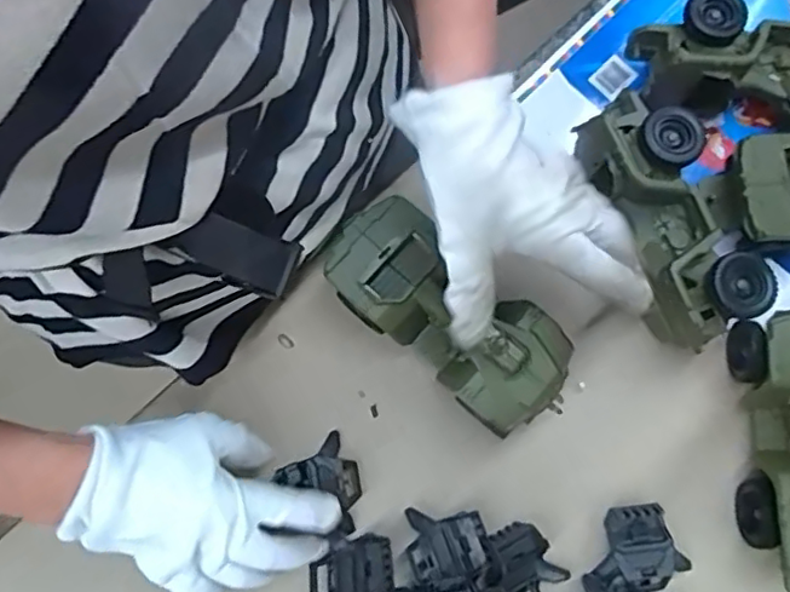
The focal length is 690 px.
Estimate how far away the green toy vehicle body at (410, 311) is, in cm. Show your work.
Edges: (342, 225), (561, 412)
Real size ≈ 20.1 cm
Size in the image = √((561 - 342)² + (412 - 225)²) = 288 px
Depth = focal length · real size / size in the image = 690 · 20.1 / 288 = 48.2 cm
